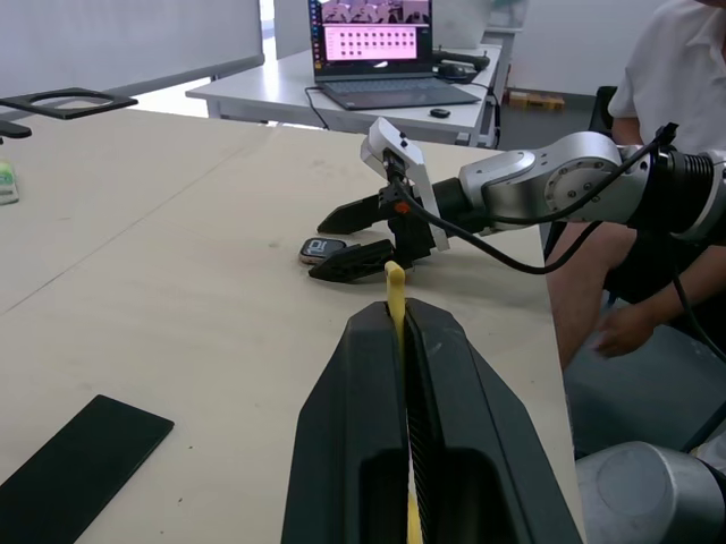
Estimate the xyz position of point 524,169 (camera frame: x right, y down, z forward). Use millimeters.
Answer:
(129, -79, 340)

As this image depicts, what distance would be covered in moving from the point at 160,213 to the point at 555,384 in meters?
0.400

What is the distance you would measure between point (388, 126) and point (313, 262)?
5.12 inches

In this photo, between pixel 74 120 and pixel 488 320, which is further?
pixel 74 120

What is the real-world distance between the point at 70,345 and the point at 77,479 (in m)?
0.112

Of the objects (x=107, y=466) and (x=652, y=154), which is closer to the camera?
(x=107, y=466)

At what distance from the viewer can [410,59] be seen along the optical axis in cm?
124.7

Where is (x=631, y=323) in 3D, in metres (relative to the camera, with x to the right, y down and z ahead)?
(0.552, 0.104, 0.880)

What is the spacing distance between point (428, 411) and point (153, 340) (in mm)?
287

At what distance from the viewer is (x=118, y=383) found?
0.898 ft

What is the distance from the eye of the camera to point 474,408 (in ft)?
0.209

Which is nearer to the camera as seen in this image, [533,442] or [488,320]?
[533,442]

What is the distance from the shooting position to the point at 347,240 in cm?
42.4

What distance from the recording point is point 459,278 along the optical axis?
0.381m

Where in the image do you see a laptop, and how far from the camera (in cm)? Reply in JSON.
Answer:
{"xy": [374, 52], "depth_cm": 120.2}

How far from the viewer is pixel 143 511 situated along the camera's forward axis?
21.1 cm

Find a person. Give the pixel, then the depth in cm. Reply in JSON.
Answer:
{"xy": [683, 79], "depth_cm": 87.9}

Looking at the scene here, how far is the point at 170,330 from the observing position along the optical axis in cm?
31.6

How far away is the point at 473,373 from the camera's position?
0.069 metres
